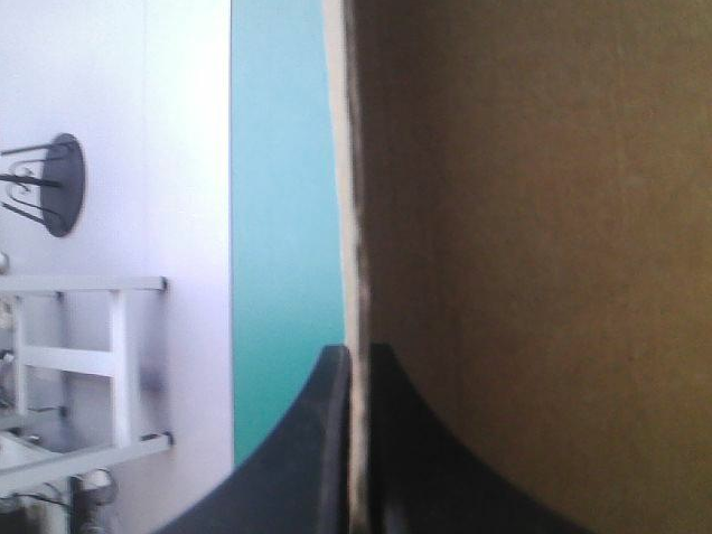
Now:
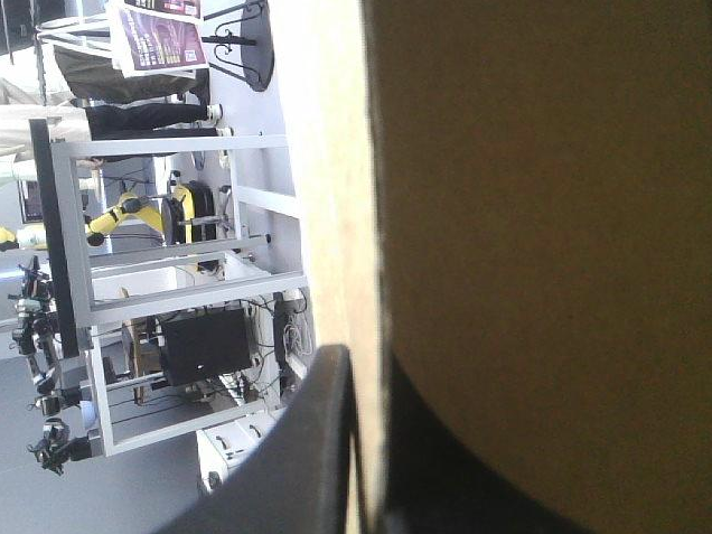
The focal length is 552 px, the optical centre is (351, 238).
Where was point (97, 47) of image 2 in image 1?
out of view
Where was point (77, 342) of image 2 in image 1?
out of view
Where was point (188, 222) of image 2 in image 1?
out of view
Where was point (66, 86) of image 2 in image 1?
out of view
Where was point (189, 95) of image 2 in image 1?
out of view
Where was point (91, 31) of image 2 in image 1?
out of view
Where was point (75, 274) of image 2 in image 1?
out of view
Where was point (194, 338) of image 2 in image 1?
out of view
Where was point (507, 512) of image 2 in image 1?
on the gripper
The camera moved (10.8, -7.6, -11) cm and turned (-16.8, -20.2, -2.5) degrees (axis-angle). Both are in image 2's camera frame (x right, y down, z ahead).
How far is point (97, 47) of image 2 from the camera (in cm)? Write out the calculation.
In image 1: out of view, so can't triangulate
Depth ~ 251.1 cm
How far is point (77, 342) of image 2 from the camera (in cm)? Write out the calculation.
In image 1: out of view, so can't triangulate
Depth ~ 168.4 cm
